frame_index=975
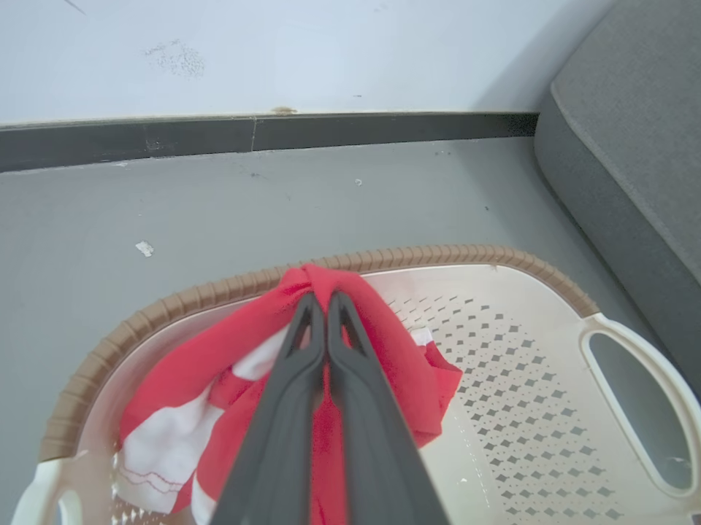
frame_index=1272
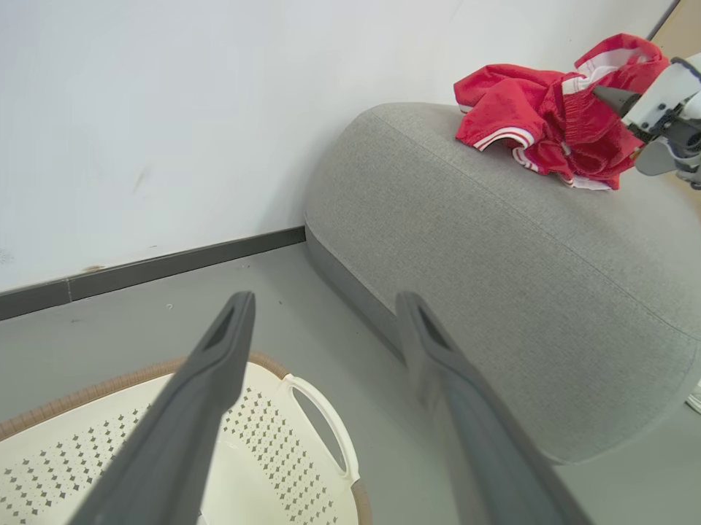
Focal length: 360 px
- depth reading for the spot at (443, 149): 0.467 meters
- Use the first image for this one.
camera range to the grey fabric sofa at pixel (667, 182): 0.353 meters
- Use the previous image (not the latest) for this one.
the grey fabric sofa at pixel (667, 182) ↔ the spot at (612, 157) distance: 0.059 meters
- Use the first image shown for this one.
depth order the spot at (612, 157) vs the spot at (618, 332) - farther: the spot at (612, 157)
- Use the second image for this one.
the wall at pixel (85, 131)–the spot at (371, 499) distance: 0.527 meters
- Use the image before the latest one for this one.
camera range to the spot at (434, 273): 0.232 meters
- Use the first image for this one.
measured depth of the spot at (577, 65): 0.403 meters
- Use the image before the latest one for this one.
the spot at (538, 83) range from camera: 0.507 meters
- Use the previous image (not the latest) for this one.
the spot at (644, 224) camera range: 0.381 meters
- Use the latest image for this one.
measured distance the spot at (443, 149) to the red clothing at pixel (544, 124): 0.116 meters
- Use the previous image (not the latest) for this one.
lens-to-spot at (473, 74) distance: 0.442 meters
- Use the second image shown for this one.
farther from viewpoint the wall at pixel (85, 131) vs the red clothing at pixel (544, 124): the red clothing
